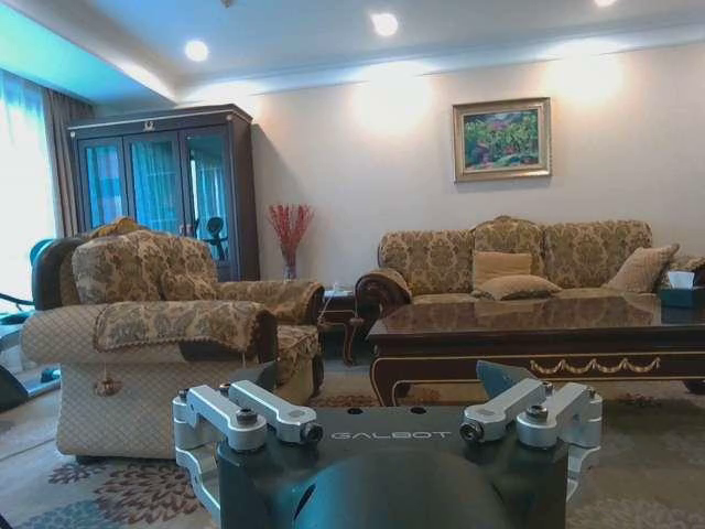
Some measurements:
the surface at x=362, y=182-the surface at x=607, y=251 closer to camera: the surface at x=607, y=251
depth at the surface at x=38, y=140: 3.73 metres
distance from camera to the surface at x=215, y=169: 3.72 metres
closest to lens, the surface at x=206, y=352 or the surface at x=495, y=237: the surface at x=206, y=352
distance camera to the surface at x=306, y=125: 3.95 metres
